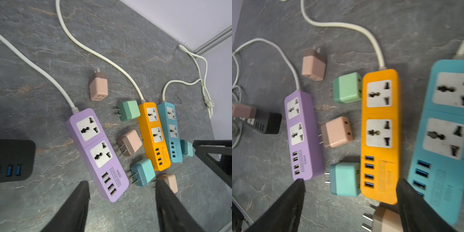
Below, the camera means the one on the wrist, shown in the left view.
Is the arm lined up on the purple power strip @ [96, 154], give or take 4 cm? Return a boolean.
false

